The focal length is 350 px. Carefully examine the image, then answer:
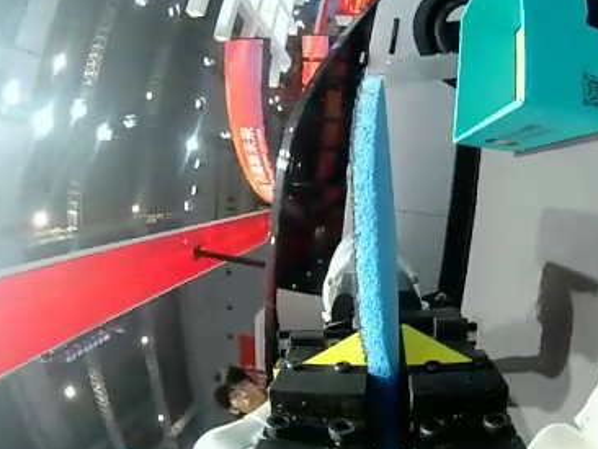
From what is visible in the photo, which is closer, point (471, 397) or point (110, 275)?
point (471, 397)

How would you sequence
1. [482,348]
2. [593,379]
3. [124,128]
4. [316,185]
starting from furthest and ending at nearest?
1. [124,128]
2. [316,185]
3. [482,348]
4. [593,379]

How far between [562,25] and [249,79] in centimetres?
732.3

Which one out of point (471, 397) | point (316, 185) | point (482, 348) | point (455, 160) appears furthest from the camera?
point (316, 185)

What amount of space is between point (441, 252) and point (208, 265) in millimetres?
5581

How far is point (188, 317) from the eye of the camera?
7.088 metres

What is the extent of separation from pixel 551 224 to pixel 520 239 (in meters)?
0.129

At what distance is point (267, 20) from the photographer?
7020mm

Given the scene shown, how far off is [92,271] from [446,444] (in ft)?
19.608

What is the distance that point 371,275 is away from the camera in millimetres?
87

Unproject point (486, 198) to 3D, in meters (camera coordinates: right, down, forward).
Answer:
(0.482, -0.066, 0.803)

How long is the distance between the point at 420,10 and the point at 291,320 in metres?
2.822

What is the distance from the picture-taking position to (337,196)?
2734 millimetres

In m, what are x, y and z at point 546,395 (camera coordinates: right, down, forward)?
(0.348, 0.271, 0.373)

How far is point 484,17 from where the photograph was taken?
0.550m

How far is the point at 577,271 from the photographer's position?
348mm

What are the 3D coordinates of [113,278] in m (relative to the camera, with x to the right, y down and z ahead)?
(-3.232, 0.929, 5.297)

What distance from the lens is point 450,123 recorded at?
7.808 feet

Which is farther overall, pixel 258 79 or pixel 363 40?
pixel 258 79

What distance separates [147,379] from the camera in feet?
19.983

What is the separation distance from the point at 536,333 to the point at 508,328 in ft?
0.404

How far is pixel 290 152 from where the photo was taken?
8.995 ft

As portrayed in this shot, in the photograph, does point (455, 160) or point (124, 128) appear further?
point (124, 128)
